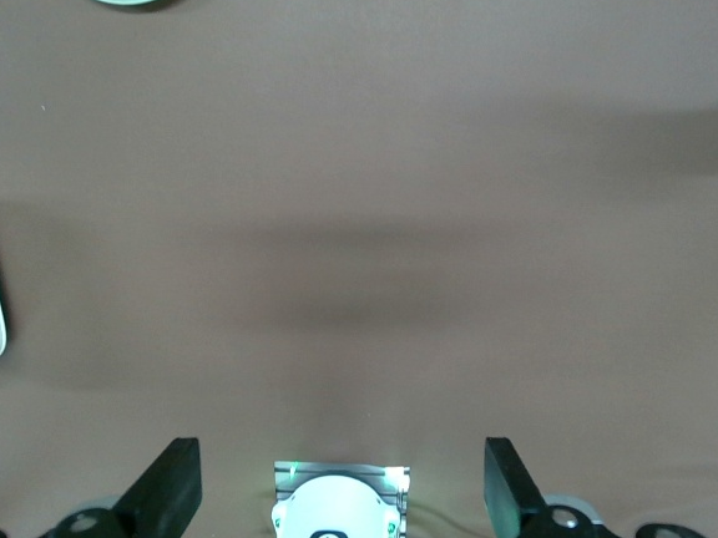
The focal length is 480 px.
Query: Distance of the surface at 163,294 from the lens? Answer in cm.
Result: ~61.7 cm.
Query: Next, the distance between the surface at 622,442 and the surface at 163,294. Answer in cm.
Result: ~65.2 cm.
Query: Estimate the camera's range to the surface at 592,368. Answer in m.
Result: ~0.625 m.
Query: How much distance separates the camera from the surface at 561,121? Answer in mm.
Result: ~526 mm.
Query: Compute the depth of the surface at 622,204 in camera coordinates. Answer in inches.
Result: ~21.8 in.
